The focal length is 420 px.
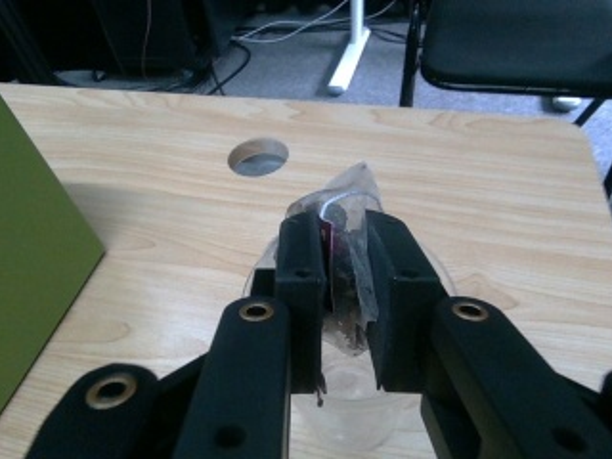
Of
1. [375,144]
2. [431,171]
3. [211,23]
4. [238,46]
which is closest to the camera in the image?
[431,171]

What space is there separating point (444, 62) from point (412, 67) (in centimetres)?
9.1

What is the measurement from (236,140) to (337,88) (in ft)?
3.990

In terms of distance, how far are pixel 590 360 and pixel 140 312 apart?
0.245 metres

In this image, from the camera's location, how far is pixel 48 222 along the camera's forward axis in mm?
229

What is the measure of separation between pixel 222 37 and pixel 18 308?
5.167 ft

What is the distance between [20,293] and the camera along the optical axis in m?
0.215

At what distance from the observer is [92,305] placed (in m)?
0.254

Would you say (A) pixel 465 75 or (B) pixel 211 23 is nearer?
(A) pixel 465 75

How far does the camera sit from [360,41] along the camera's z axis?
1.673 m

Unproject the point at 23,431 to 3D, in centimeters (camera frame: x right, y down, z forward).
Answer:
(-14.3, 10.3, 20.6)

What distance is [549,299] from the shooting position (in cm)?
23.2

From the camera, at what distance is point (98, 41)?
1.382 meters

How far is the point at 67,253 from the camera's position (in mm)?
246

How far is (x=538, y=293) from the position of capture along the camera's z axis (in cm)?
23.5

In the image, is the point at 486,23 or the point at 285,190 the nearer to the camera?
the point at 285,190

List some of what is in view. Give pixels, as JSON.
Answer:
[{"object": "small clear plastic bag", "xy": [347, 205]}]

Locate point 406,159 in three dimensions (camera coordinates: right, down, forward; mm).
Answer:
(77, -54, 320)
